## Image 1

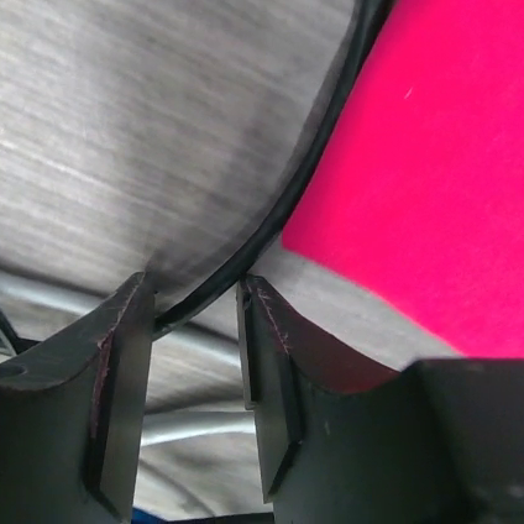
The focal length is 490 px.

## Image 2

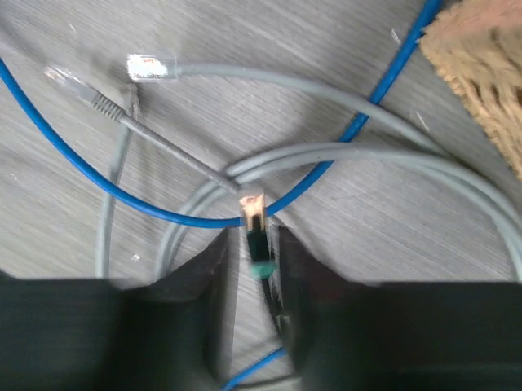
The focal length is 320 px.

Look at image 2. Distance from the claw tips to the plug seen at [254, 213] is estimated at 13 mm.
